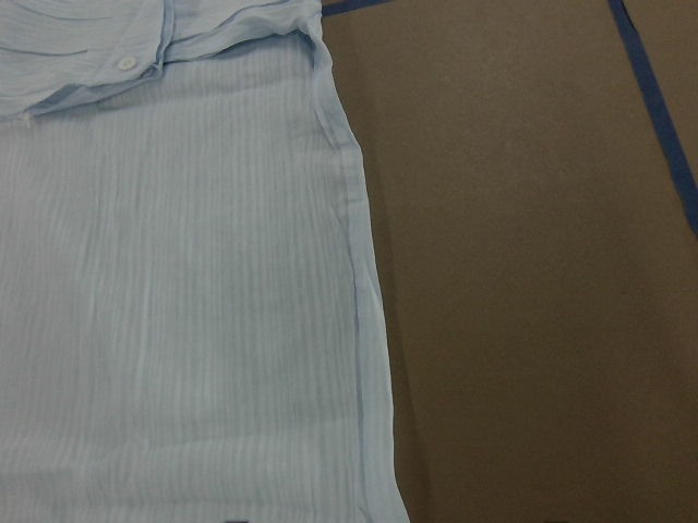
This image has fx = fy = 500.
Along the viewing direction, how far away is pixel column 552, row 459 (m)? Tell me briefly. Looking through the camera, pixel column 552, row 459 is about 0.22 m away.
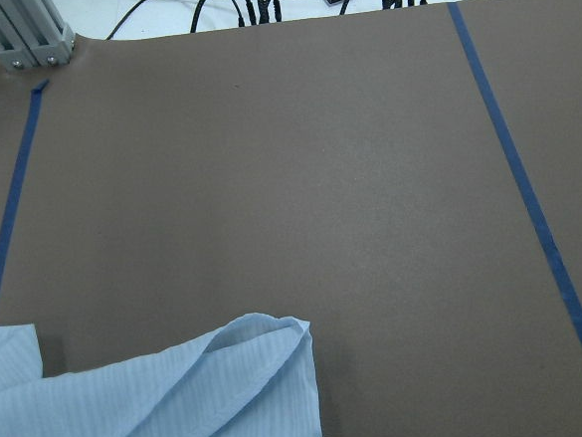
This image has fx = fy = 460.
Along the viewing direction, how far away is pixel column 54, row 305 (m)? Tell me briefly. Looking through the camera, pixel column 54, row 305 is about 0.33 m away.
